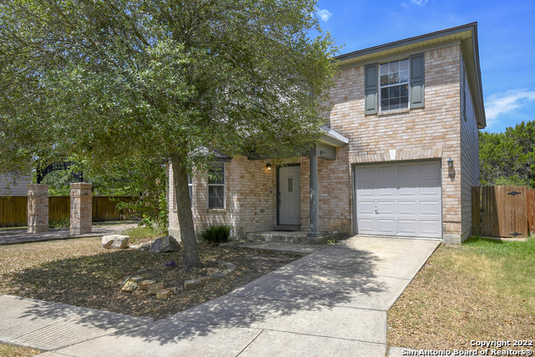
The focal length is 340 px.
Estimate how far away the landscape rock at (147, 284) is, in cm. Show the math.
Opposite edges: (141, 289), (152, 280)
Physical size ≈ 26.0 cm
Apparent size = √((152 − 141)² + (289 − 280)²) = 14 px
Distance = focal length × physical size / apparent size = 340 × 26.0 / 14 = 631.4 cm
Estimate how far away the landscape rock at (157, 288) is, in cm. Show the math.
Opposite edges: (147, 292), (163, 283)
Physical size ≈ 31.2 cm
Apparent size = √((163 − 147)² + (292 − 283)²) = 18 px
Distance = focal length × physical size / apparent size = 340 × 31.2 / 18 = 589.3 cm
